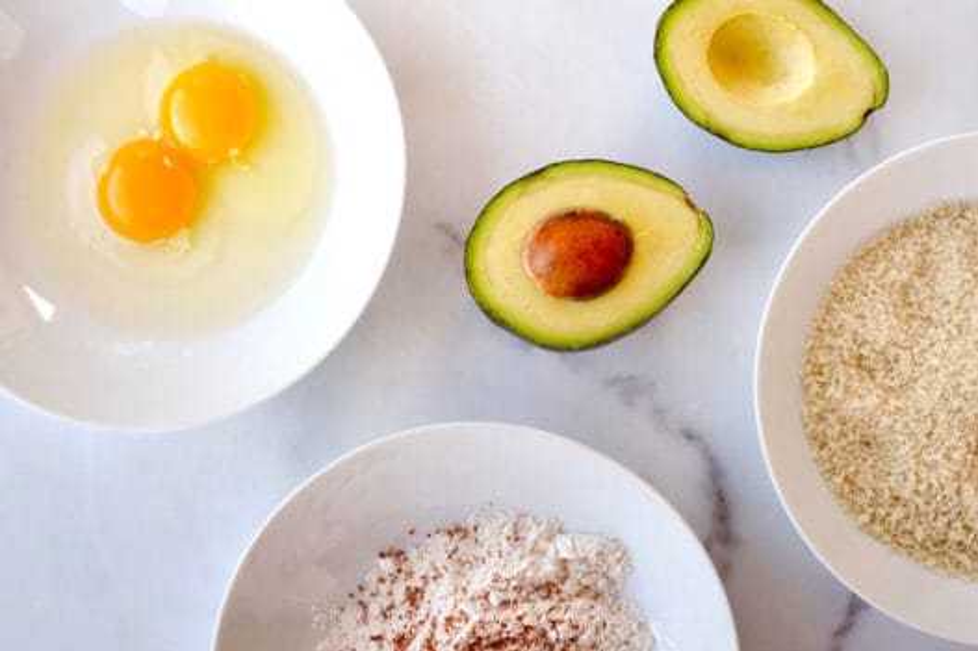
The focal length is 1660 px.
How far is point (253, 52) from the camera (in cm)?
66.1
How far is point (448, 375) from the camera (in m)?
0.670
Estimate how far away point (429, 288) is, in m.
0.671
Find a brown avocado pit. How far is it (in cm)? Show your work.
Location: (578, 255)
Edge pixels: (524, 266), (630, 243)
Span in the image = sqrt((630 - 524)^2 + (266 - 243)^2) = 108 px
Physical span ≈ 4.0 cm
Distance = focal length * physical span / span in the image = 1660 * 4.0 / 108 = 61.5 cm
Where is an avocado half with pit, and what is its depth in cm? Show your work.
Location: (583, 253)
Edge pixels: (468, 279), (709, 223)
Span in the image = sqrt((709 - 468)^2 + (279 - 223)^2) = 247 px
Physical span ≈ 9.3 cm
Distance = focal length * physical span / span in the image = 1660 * 9.3 / 247 = 62.5 cm
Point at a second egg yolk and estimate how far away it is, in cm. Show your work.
Location: (210, 112)
Edge pixels: (205, 62), (216, 162)
Span in the image = sqrt((216 - 205)^2 + (162 - 62)^2) = 101 px
Physical span ≈ 4.0 cm
Distance = focal length * physical span / span in the image = 1660 * 4.0 / 101 = 65.7 cm
